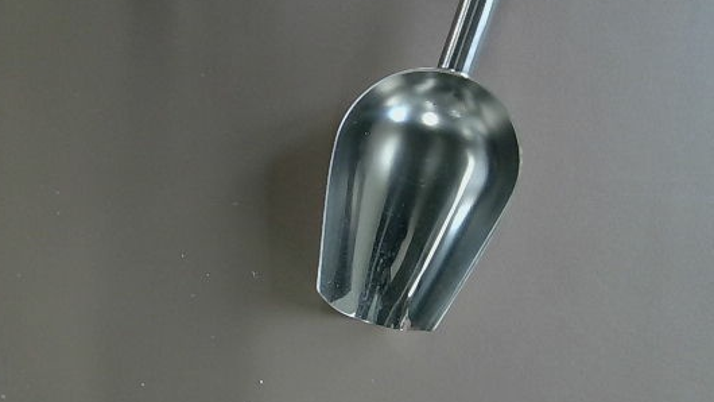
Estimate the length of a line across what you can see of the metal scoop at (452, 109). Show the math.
Actual size ~ 7.5 cm
Endpoints: (386, 76), (517, 142)
Size in the image = sqrt((517 - 386)**2 + (142 - 76)**2) = 147 px
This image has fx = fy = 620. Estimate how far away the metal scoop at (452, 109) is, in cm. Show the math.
Depth = focal length * actual size / size in the image = 620 * 7.5 / 147 = 31.6 cm
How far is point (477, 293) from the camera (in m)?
0.360
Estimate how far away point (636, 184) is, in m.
0.356
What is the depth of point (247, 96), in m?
0.363
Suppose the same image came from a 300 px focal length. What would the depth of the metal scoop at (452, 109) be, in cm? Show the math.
Depth = focal length * actual size / size in the image = 300 * 7.5 / 147 = 15.3 cm
